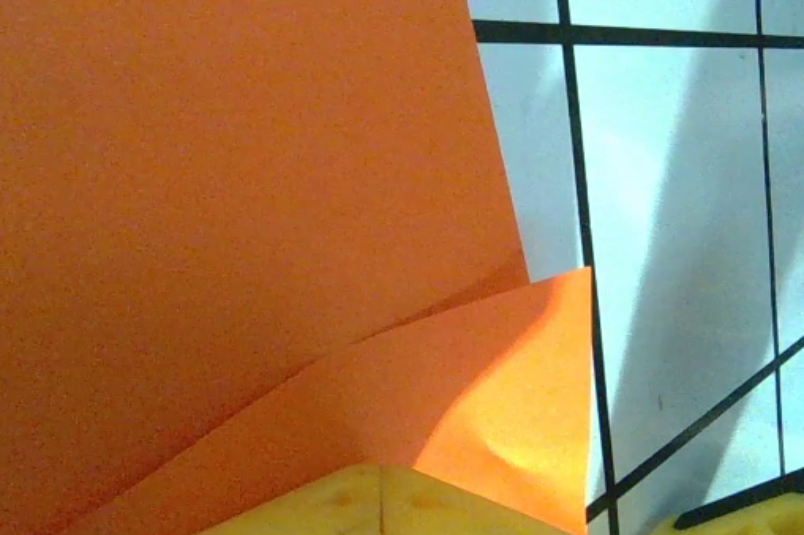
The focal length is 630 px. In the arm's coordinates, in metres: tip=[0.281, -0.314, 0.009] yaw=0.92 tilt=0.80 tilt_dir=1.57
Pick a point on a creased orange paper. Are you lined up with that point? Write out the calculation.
Creased orange paper: pixel (182, 157)
Where the gripper would land if it went straight down: (363, 494)
Error right in the picture ≈ -0.029 m
Error up in the picture ≈ 0.048 m
Picture right, in the arm's axes = (cos(yaw), sin(yaw)) = (cos(0.92), sin(0.92)) = (0.606, 0.796)
Picture up, in the arm's axes = (-sin(yaw), cos(yaw)) = (-0.796, 0.606)
Move = error right * picture right + error up * picture up = -0.029 * (0.606, 0.796) + 0.048 * (-0.796, 0.606) = (-0.056, 0.006) m
New position = tip + move = (0.281, -0.314) + (-0.056, 0.006) = (0.225, -0.308) m
Distance to move = sqrt((-0.056)^2 + 0.006^2) = 0.056 m
Lined up (within 0.02 m)? 0.056 >= 0.02, so no
